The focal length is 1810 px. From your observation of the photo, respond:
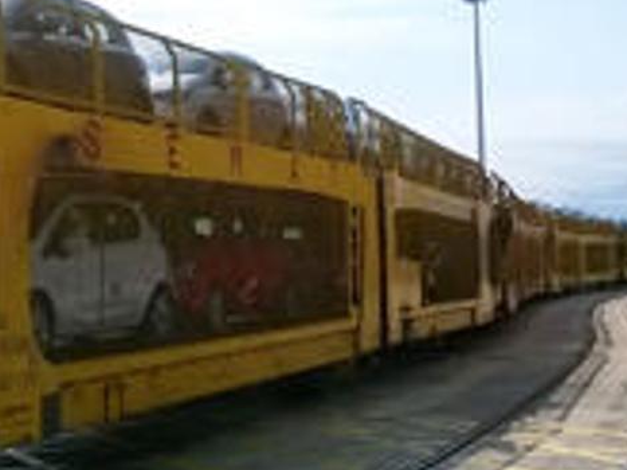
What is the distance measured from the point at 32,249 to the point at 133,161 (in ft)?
4.94

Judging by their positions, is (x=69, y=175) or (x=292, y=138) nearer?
(x=69, y=175)

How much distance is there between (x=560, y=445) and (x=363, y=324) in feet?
15.3

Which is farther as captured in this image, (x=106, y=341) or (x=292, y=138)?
(x=292, y=138)

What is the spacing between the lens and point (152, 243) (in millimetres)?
13137

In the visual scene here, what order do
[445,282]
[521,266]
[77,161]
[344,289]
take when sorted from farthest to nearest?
[521,266], [445,282], [344,289], [77,161]

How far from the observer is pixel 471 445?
1454 cm

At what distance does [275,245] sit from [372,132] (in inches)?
180

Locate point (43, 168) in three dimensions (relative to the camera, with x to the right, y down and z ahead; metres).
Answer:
(-1.66, -0.41, 11.06)

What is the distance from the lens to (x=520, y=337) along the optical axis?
30350 millimetres

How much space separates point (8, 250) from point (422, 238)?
41.1 ft

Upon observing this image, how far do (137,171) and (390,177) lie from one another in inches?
325

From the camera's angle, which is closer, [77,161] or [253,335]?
[77,161]

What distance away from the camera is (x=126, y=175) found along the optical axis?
12.4m

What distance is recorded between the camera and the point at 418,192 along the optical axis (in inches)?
887

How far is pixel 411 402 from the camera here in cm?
1840

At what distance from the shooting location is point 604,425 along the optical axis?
635 inches

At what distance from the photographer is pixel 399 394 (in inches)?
762

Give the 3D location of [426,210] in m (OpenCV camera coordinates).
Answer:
(1.42, -0.32, 23.10)

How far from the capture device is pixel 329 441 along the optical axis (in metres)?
14.8

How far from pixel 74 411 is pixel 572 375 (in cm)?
1156

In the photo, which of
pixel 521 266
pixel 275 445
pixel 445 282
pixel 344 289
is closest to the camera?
pixel 275 445

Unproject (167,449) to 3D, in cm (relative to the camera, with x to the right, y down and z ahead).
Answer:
(-116, 169, 1430)
